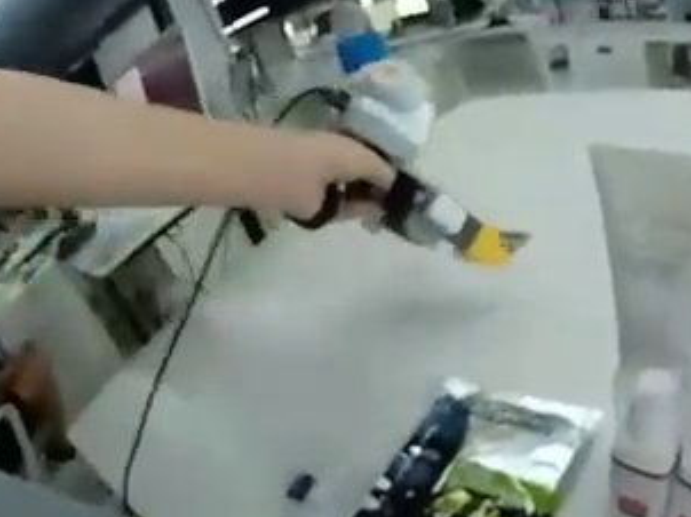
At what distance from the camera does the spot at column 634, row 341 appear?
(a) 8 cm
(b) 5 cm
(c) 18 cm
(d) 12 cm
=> (c) 18 cm
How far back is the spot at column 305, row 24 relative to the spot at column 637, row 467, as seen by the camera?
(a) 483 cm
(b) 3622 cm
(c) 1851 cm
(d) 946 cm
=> (a) 483 cm
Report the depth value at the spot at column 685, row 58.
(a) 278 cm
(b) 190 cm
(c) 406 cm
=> (a) 278 cm
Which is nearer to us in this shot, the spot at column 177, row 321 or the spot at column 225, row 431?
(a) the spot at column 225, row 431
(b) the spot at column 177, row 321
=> (a) the spot at column 225, row 431
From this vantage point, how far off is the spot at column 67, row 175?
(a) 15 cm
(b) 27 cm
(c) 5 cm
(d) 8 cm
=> (b) 27 cm
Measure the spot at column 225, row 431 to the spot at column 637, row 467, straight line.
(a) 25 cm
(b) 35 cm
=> (b) 35 cm
